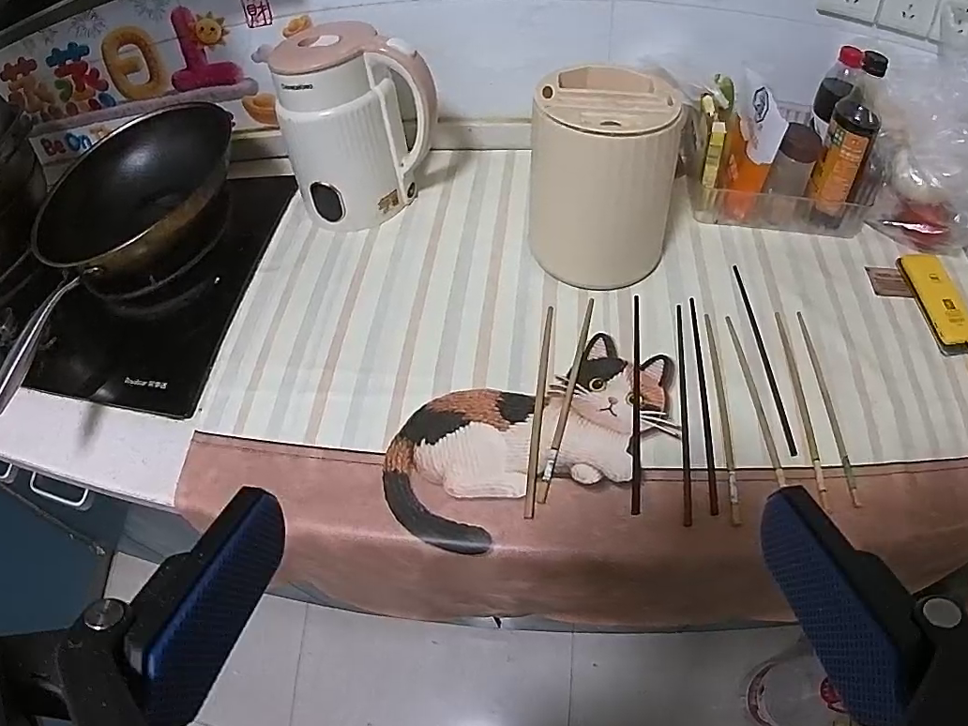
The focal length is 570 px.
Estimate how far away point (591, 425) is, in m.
0.489
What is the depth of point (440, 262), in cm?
61.5
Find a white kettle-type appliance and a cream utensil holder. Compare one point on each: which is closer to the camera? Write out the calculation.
White kettle-type appliance: at (353, 160), depth ≈ 58.4 cm
Cream utensil holder: at (608, 127), depth ≈ 45.0 cm
Comparison: 45.0 < 58.4
Closer: cream utensil holder
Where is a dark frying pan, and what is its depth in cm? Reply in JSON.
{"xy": [133, 203], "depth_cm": 62.5}
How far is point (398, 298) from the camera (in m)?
0.585
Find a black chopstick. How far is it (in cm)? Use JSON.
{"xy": [733, 266], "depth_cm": 60.0}
